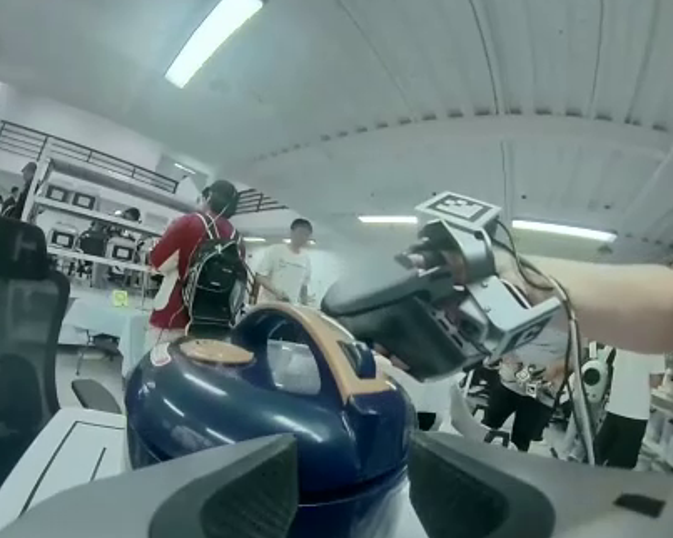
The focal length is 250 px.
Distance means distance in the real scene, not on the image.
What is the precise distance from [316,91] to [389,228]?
3.173 meters

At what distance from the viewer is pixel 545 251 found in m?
3.743

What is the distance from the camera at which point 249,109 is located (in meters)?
2.537

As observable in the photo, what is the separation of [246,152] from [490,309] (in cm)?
403.8

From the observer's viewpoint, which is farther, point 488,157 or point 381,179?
point 381,179

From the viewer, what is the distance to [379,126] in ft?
7.911

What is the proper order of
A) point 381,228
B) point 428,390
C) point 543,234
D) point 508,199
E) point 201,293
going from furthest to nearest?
point 381,228 → point 543,234 → point 508,199 → point 428,390 → point 201,293

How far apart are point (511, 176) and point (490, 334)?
10.154ft

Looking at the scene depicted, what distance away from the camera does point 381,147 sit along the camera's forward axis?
248.4 centimetres

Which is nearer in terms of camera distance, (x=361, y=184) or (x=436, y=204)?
(x=436, y=204)

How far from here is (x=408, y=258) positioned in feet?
0.684

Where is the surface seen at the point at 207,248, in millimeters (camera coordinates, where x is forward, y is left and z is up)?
(1252, 662, 122)

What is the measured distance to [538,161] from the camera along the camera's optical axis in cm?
202.8

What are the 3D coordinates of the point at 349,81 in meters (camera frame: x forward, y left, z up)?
(1.934, -0.091, 1.587)

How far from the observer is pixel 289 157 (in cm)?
326.4

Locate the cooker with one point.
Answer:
(264, 400)

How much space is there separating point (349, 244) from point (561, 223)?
3806mm

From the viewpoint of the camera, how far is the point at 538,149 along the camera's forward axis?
6.191ft
